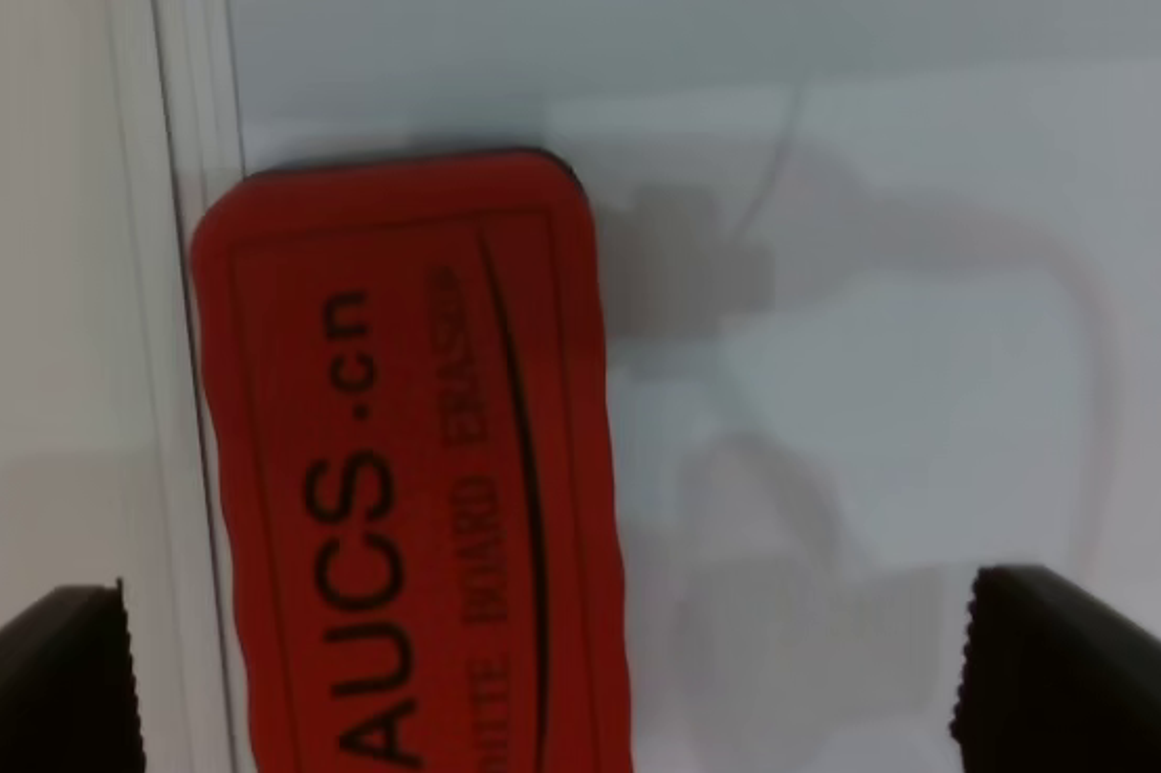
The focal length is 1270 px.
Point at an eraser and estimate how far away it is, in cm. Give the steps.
Position in the image: (413, 491)
Endpoints: (223, 501), (612, 470)
Size in pixels = √((612 − 223)² + (501 − 470)²) = 390 px
Physical size ≈ 5.4 cm
Depth = focal length × physical size ÷ size in pixels = 1270 × 5.4 ÷ 390 = 17.6 cm
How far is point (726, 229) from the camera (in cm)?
19.1
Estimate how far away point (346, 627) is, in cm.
17.9
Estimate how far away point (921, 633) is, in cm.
20.4
